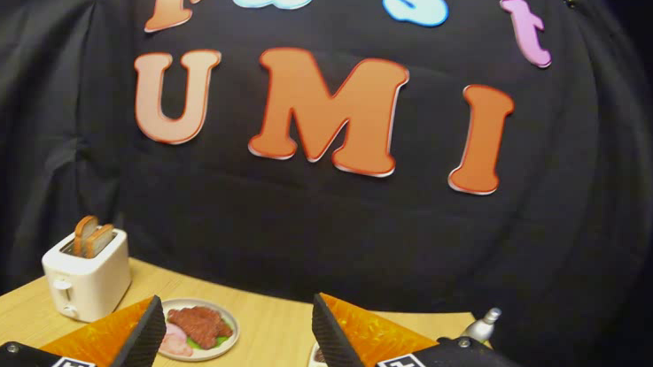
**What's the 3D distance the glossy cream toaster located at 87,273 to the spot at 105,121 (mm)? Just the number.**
688

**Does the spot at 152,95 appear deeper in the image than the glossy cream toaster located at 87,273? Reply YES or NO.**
YES.

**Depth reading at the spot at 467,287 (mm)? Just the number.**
771

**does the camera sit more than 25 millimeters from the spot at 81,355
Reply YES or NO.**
YES.

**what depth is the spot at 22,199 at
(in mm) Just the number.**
580

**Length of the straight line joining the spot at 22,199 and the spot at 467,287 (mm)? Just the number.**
1512

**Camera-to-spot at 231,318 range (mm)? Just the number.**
531

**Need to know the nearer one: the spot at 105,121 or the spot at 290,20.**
spot at 290,20

